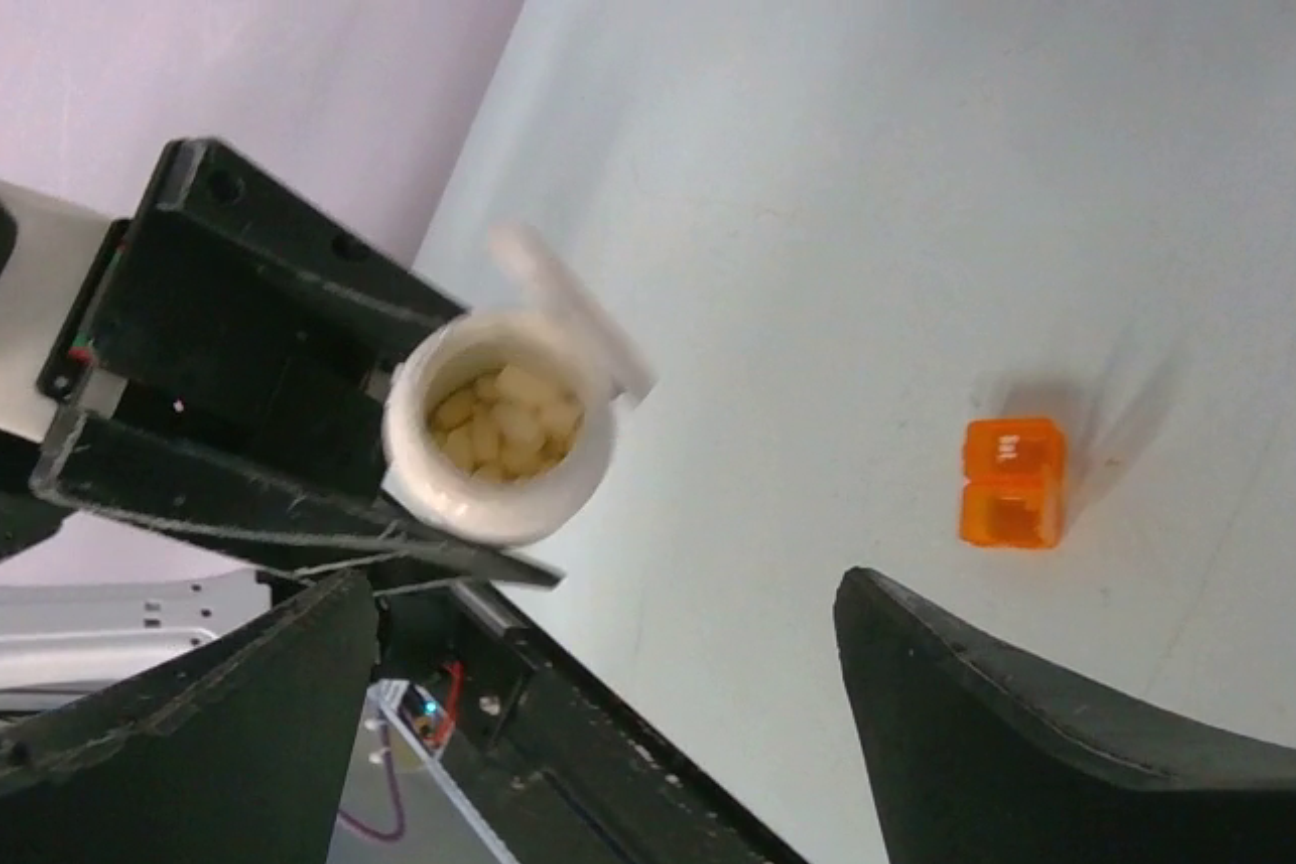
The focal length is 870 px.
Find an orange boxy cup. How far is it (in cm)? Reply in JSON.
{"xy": [1012, 448], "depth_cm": 38.7}
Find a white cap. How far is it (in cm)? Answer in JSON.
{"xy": [555, 301], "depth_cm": 16.3}
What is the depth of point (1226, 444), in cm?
35.1
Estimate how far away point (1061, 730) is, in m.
0.081
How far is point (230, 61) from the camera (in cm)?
69.7
